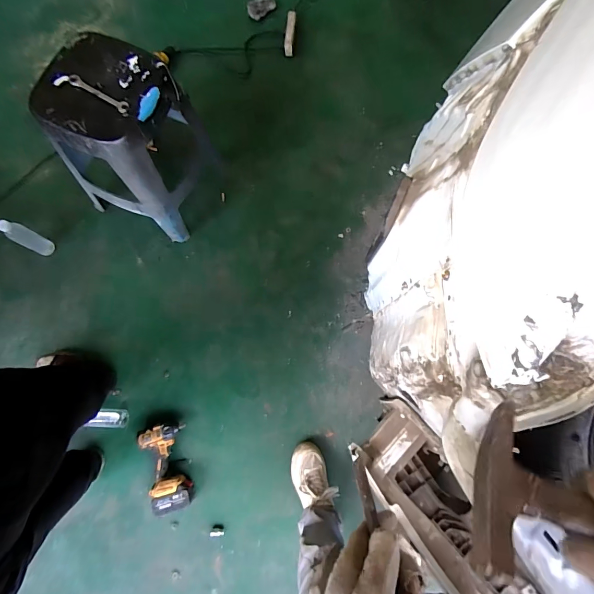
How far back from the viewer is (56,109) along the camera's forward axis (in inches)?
35.06

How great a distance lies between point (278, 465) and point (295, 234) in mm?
785

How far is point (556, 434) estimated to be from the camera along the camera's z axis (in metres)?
0.677

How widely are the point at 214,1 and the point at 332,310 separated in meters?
1.487

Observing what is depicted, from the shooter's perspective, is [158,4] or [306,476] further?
[158,4]

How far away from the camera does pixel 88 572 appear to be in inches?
42.88

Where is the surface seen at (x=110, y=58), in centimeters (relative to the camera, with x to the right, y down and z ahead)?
(-47.6, -60.9, 93.0)

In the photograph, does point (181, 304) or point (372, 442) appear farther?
point (181, 304)

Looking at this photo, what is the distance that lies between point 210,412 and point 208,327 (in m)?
0.273

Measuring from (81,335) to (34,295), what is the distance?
218mm

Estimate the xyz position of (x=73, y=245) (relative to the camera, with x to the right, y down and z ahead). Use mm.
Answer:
(-804, -187, 1307)

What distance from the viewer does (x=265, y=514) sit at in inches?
44.90

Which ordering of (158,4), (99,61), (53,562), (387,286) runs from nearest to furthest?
(387,286), (99,61), (53,562), (158,4)

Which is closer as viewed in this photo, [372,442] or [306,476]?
[372,442]

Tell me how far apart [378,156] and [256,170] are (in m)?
0.479

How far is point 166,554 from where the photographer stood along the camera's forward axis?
1.109m

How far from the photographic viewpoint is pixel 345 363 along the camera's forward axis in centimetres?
121.6

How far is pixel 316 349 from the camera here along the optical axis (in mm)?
1223

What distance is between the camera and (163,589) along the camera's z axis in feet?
3.621

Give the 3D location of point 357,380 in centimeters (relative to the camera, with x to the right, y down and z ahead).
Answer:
(20.2, 27.8, 120.8)

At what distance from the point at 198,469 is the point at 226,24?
70.81 inches

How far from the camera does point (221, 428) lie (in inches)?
45.37

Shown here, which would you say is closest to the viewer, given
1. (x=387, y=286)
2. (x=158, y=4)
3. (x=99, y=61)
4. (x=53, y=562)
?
(x=387, y=286)
